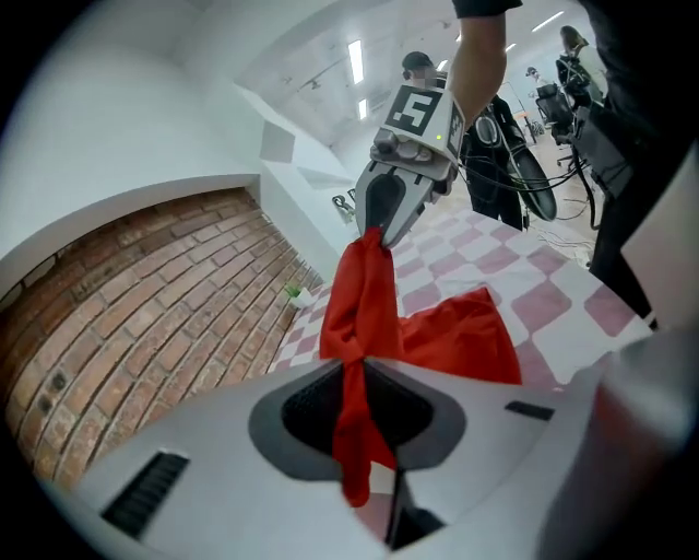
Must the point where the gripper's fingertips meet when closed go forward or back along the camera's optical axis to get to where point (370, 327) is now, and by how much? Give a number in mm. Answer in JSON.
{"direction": "forward", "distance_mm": 26}

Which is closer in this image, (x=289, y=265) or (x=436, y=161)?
(x=436, y=161)

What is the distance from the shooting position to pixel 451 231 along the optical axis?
17.64 inches

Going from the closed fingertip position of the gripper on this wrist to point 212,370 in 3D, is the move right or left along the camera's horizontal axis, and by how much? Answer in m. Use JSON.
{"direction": "left", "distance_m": 0.392}

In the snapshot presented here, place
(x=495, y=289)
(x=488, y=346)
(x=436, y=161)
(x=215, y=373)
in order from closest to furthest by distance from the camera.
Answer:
(x=436, y=161)
(x=488, y=346)
(x=495, y=289)
(x=215, y=373)

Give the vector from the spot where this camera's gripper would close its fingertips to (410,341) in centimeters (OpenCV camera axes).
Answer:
(8.8, 4.7, 13.8)

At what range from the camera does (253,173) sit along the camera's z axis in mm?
699

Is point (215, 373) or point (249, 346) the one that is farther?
point (249, 346)

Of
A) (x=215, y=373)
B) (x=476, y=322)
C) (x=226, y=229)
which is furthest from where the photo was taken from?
(x=226, y=229)

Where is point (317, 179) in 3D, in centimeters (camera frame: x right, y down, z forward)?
(-42.5, -128.3, 191.3)

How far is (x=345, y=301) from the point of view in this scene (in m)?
0.145

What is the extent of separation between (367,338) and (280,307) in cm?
63.0

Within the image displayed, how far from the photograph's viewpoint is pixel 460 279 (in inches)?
11.85

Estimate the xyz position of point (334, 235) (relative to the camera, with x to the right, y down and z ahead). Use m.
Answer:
(-0.101, -0.285, 1.048)

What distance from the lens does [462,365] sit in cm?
17.3

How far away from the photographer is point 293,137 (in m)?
0.900

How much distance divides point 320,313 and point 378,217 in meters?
0.446

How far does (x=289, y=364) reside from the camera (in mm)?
440

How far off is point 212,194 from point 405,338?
0.941 meters

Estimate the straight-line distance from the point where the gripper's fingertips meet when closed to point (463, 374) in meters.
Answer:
0.158

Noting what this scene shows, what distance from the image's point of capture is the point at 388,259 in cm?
19.2

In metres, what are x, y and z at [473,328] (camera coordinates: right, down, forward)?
(0.175, 0.070, 0.198)

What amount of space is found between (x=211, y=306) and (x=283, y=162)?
39.78 inches

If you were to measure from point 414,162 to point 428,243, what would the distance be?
0.369m

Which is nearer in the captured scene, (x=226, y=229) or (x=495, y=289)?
(x=495, y=289)

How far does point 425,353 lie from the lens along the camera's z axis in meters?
0.217

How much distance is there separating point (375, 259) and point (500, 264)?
27.1cm
